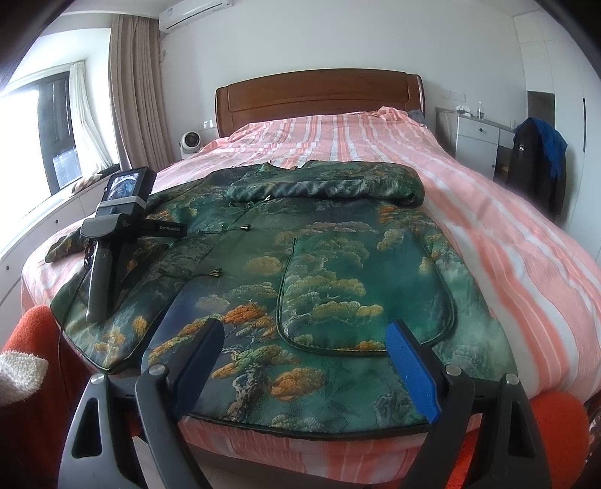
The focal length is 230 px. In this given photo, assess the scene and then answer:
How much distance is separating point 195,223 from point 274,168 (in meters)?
0.29

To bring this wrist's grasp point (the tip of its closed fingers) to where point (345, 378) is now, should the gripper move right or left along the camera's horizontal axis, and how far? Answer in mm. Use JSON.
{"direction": "right", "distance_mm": 25}

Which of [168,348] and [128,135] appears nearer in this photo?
[168,348]

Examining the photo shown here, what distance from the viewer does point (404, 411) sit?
0.332ft

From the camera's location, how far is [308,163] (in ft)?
1.94

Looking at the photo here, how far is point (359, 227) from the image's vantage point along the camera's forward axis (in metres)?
0.26

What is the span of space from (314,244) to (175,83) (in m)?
2.73

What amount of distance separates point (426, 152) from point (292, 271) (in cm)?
97.8

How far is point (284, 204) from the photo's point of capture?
34.5 centimetres

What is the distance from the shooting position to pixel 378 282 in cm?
18.2

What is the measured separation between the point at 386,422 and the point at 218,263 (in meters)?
0.21

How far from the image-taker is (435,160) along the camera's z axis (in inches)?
26.56

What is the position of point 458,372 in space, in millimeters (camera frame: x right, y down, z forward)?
(57, 42, 63)

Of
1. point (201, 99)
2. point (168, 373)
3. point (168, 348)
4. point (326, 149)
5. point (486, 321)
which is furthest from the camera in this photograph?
point (201, 99)

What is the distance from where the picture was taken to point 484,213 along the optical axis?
13.37 inches

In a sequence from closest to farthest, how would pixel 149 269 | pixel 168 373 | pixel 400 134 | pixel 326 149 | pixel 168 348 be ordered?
pixel 168 373
pixel 168 348
pixel 149 269
pixel 326 149
pixel 400 134

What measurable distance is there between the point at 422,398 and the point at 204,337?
0.09 metres

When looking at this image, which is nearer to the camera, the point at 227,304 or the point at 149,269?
the point at 227,304

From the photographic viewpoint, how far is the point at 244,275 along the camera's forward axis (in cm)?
20.8

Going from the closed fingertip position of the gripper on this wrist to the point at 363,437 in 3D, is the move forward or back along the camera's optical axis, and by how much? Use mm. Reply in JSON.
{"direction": "back", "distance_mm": 34}

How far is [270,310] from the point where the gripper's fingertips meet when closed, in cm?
5.3

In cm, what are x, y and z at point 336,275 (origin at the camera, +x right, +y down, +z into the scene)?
(2.8, 1.5, 19.2)

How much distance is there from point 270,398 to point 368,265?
135 millimetres

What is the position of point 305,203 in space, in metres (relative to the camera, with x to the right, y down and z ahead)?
(0.004, -0.083, 0.342)

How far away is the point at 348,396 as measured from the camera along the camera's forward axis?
4.55 inches

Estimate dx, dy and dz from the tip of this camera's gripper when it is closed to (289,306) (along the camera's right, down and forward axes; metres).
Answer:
(-0.011, -0.001, 0.042)

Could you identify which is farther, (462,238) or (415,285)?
(462,238)
